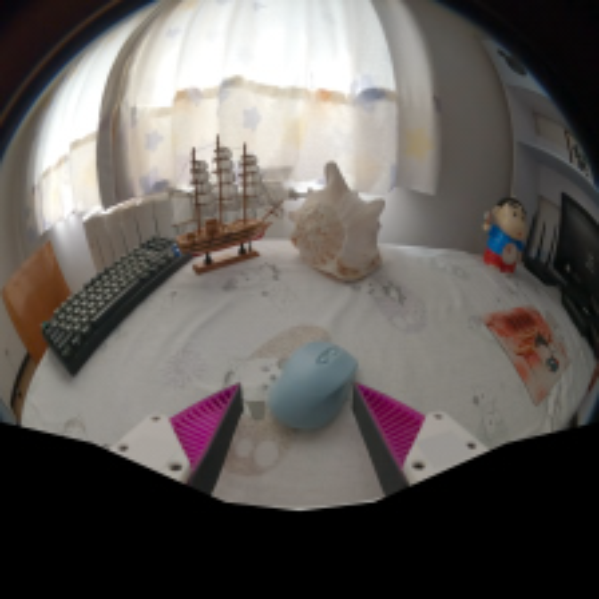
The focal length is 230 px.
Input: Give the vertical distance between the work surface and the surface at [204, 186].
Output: 15.3 centimetres.
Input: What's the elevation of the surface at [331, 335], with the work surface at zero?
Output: 0.0 centimetres.
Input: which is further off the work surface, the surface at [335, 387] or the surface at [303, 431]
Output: The surface at [335, 387].
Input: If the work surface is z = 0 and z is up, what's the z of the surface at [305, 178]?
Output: 12.1 centimetres.
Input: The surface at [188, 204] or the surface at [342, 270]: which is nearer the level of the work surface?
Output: The surface at [342, 270].
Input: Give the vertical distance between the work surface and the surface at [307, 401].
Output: 3.0 centimetres.
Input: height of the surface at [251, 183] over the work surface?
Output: 14.3 centimetres.
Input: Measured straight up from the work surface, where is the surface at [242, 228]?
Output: 6.5 centimetres.
